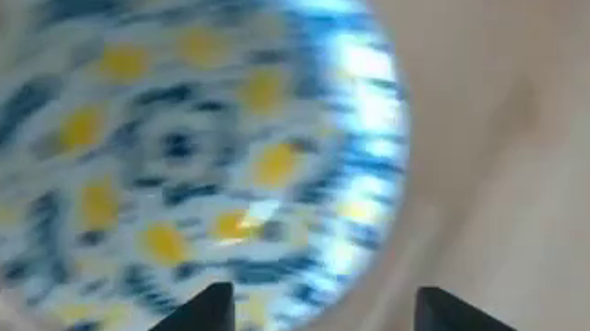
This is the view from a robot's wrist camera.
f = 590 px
Distance (the surface at (481,0), the surface at (452,55)): 2.5 centimeters
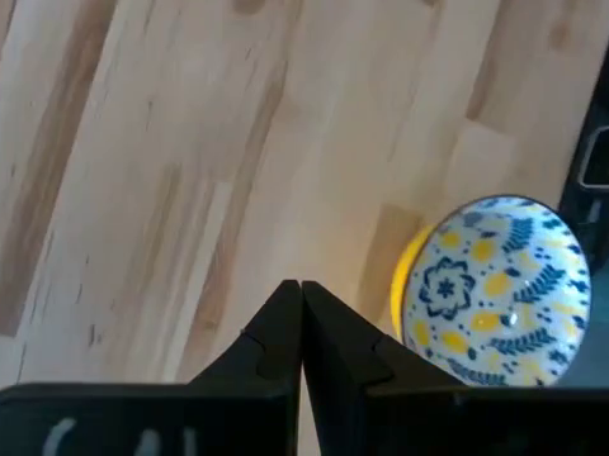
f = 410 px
Distance (the surface at (259,340), the surface at (425,307)): 22.4 centimeters
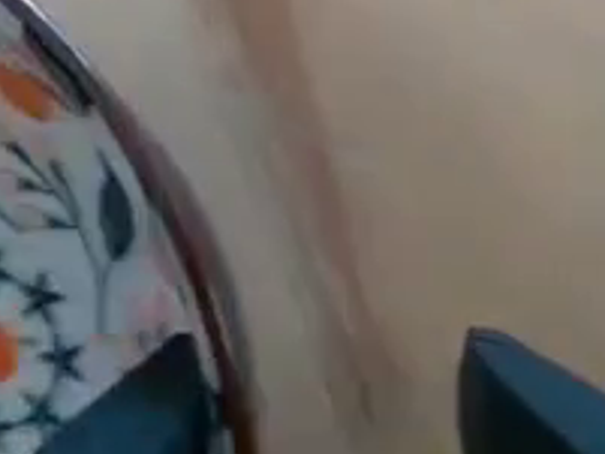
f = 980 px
Distance (the surface at (335,220), the surface at (564,350)): 3.4 centimeters
